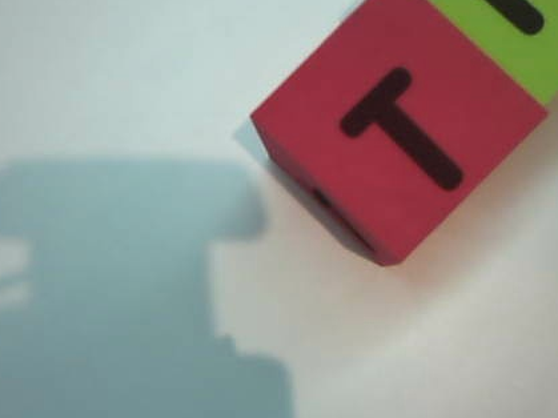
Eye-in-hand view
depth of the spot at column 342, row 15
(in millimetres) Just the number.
195
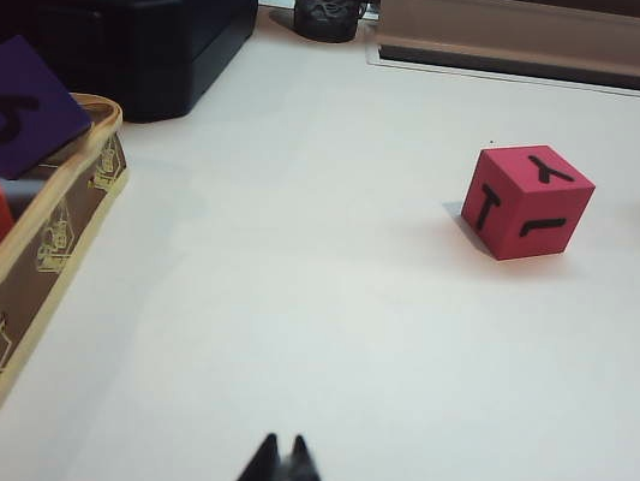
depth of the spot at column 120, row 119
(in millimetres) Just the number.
331
